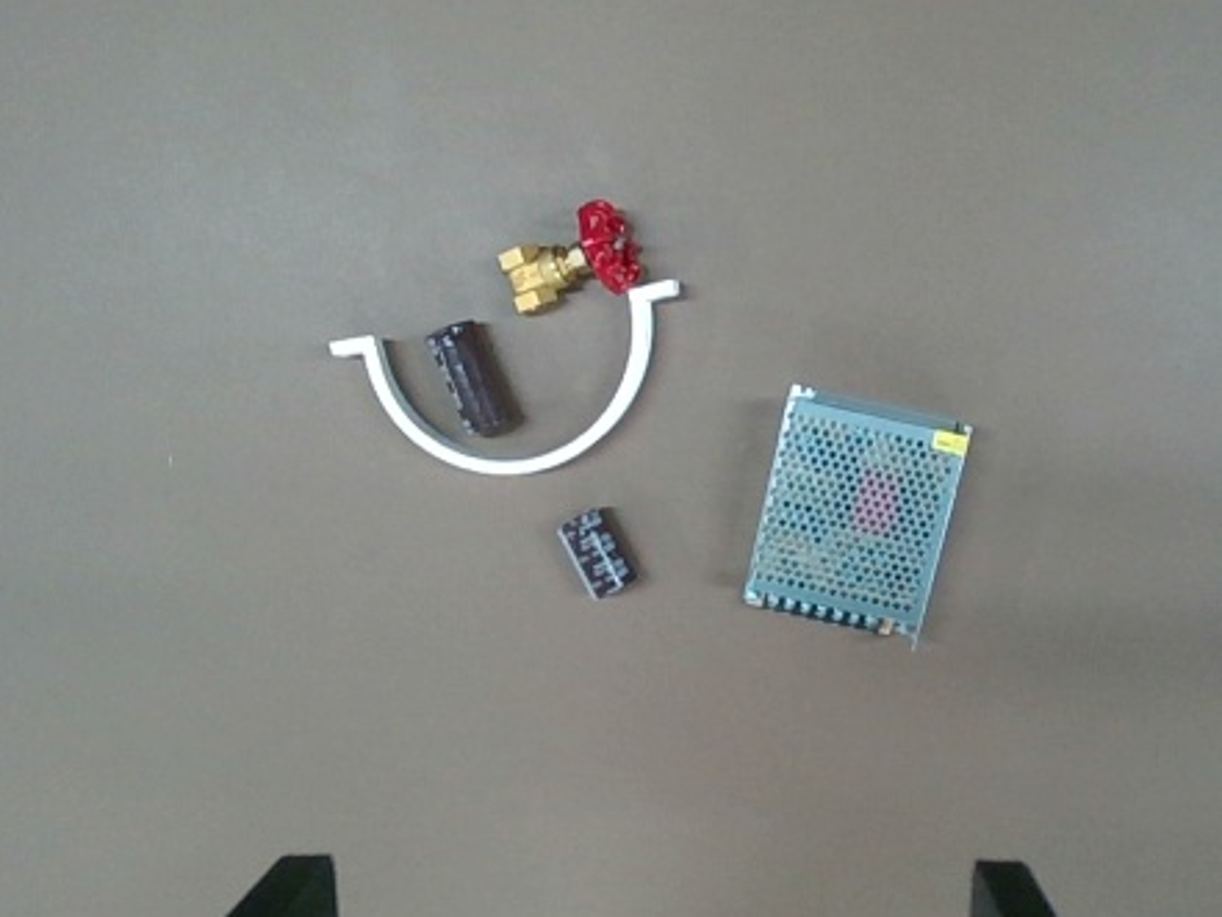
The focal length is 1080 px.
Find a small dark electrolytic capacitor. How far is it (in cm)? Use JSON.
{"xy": [455, 347], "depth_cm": 59.7}
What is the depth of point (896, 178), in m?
0.595
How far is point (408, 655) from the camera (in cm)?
65.3
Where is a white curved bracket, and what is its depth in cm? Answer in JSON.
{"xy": [660, 292], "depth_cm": 58.8}
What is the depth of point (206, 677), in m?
0.660
